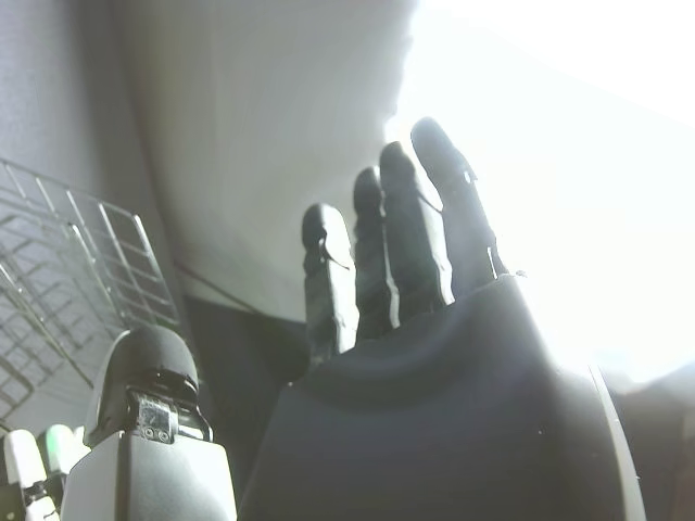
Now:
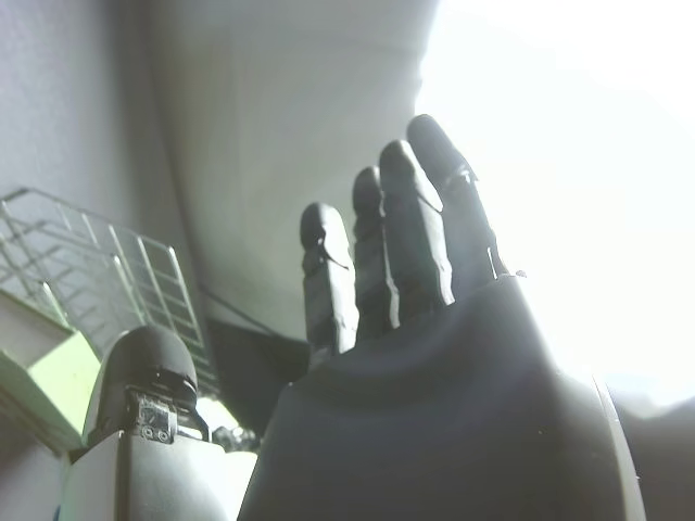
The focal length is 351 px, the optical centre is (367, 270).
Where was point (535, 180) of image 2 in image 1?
[530, 151]
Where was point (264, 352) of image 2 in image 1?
[245, 330]
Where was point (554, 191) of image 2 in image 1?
[548, 163]
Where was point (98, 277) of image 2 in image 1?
[60, 250]
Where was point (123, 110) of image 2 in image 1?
[81, 63]
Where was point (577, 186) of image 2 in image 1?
[571, 158]
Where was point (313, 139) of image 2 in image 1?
[295, 102]
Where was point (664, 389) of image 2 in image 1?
[644, 365]
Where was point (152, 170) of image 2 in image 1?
[118, 134]
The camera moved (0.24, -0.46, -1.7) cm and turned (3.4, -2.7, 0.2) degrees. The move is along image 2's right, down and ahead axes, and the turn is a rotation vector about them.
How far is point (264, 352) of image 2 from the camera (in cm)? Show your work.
Same point in image 1: (245, 330)
Lens distortion: small
Without the rotation = (245, 330) rotated by (-3.4, 2.7, -0.2) degrees = (262, 351)
Shift in x = 262 − 264 = -2 px, too small to triangulate
Depth ≈ 56.8 cm
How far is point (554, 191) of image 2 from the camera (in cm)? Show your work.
Same point in image 1: (548, 163)
Lens distortion: small
Without the rotation = (548, 163) rotated by (-3.4, 2.7, -0.2) degrees = (566, 182)
Shift in x = 566 − 554 = 12 px
Pixels from centre = 566 − 367 = 199 px
Depth = (focal length × move right − pixels from centre × move ahead) / shift = (351 × 0.24 − 199 × (-1.7)) / 12 = (84.24 − (-338.3)) / 12 = 422.54 / 12 = 35.2 cm
